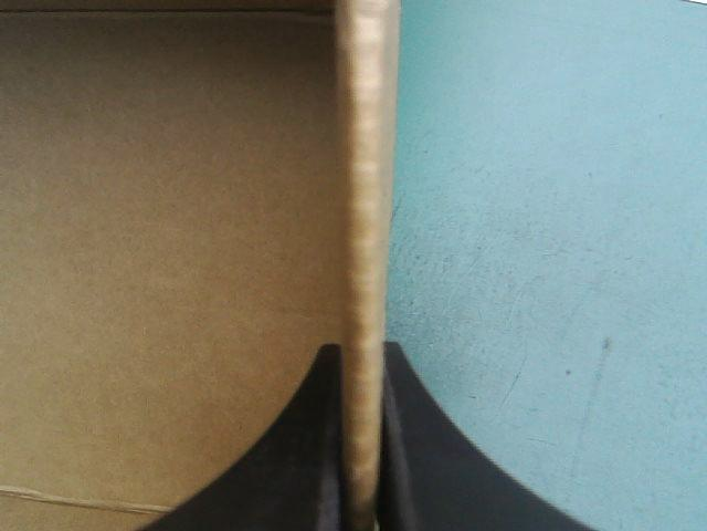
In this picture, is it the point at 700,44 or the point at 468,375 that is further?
the point at 700,44

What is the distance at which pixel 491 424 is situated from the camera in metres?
0.410

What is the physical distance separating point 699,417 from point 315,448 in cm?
41.8

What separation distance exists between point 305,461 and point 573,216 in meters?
0.438

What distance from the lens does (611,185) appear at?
1.548 feet

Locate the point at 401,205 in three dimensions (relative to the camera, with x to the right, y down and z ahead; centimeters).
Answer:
(4.4, -3.1, 48.6)

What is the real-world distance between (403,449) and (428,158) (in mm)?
439

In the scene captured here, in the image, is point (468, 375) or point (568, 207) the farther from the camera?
point (568, 207)

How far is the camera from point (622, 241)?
452 mm

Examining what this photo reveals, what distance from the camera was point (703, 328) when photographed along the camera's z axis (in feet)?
1.373

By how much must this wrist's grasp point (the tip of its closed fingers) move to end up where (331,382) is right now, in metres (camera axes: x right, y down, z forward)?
(-0.005, -0.006, -0.023)

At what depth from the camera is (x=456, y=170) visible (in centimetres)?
49.3

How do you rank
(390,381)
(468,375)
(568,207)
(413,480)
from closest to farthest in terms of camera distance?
1. (413,480)
2. (390,381)
3. (468,375)
4. (568,207)

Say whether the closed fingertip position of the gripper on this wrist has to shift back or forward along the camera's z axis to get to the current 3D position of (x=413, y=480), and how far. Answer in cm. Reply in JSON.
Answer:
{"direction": "back", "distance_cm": 5.0}

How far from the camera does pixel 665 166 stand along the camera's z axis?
18.62 inches

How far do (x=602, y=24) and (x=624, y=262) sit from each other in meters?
0.246

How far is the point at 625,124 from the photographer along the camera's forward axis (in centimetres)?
49.3

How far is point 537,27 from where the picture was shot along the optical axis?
1.782 ft

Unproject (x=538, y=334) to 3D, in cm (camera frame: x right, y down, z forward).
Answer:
(14.6, 7.5, 43.1)

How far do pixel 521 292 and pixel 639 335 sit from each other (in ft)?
0.296

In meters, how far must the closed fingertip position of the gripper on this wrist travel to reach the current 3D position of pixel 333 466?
0.048

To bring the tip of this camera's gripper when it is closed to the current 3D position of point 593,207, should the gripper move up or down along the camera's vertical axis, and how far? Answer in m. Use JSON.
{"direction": "up", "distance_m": 0.059}

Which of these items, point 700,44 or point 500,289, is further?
point 700,44

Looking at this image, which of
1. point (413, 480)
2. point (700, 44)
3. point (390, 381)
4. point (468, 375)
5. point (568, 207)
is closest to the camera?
point (413, 480)

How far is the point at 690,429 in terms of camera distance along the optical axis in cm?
39.3

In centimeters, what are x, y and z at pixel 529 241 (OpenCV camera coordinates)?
(14.9, 0.2, 46.1)
